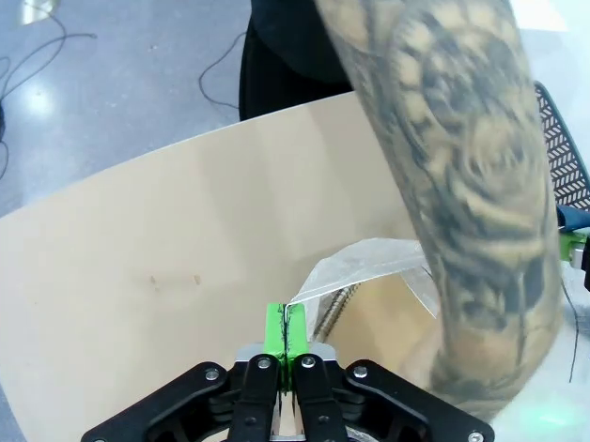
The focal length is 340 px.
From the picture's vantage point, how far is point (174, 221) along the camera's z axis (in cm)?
42.7

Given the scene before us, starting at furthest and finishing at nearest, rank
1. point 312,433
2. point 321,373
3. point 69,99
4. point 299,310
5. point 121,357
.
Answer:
1. point 69,99
2. point 121,357
3. point 299,310
4. point 321,373
5. point 312,433

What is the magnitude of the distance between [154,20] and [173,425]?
2.018m

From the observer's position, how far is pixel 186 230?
16.82 inches

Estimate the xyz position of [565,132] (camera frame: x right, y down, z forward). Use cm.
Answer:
(37.2, -12.4, 35.5)

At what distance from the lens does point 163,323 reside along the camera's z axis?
1.297 feet

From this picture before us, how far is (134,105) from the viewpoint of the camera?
1.416 meters

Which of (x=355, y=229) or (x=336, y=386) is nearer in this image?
(x=336, y=386)

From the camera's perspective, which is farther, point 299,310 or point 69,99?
point 69,99

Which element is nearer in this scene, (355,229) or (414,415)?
(414,415)

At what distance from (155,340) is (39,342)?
18.2 centimetres

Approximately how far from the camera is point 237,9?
5.354ft

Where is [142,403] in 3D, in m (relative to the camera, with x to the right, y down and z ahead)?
(-0.043, 0.052, 0.080)

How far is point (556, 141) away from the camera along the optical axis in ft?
1.227

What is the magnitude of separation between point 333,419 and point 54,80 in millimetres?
2013

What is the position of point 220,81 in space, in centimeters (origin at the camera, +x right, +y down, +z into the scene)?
(-35.3, -66.5, 150.4)

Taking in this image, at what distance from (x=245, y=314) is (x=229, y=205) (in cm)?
14.3

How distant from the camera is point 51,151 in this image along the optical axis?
51.69 inches

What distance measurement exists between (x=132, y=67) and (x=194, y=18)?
1.444 ft

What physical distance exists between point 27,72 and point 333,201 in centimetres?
200.2

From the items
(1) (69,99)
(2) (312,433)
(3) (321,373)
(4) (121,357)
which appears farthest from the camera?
(1) (69,99)

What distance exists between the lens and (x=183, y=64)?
150.0 centimetres

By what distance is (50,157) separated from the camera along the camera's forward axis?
130.6 cm
